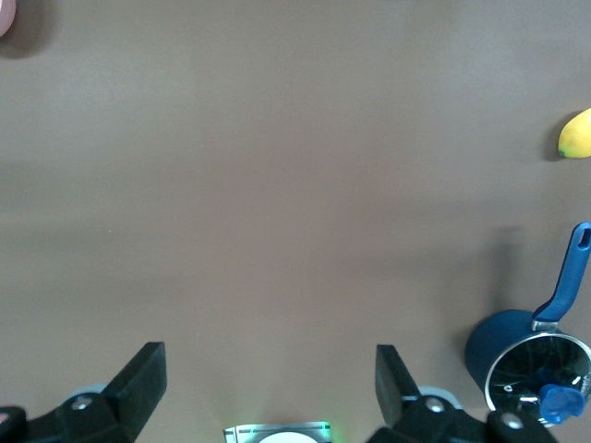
the surface at column 440, row 299 depth: 59.2cm.
farthest of the surface at column 95, row 293 and the surface at column 491, row 53: The surface at column 95, row 293.
farthest of the surface at column 268, row 398 and the saucepan near column 531, row 361: The surface at column 268, row 398.
depth of the surface at column 550, row 23: 48.4cm.
the surface at column 476, row 263 depth from viewpoint: 57.6cm.
the surface at column 274, row 235 depth value: 56.1cm.
